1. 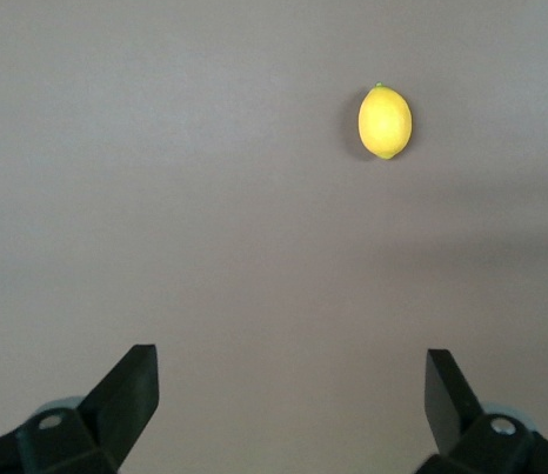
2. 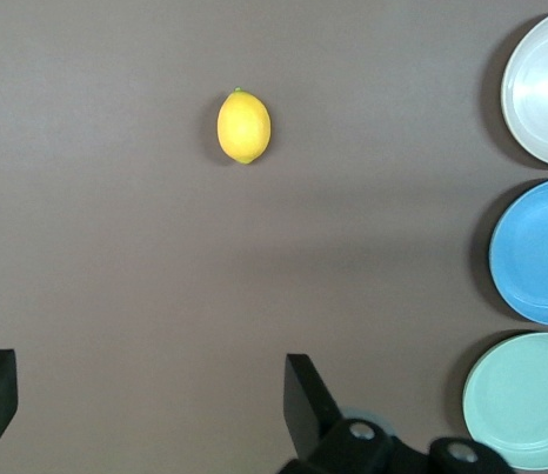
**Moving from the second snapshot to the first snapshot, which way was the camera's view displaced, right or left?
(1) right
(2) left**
2

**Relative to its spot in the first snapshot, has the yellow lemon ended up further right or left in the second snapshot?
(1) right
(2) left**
2

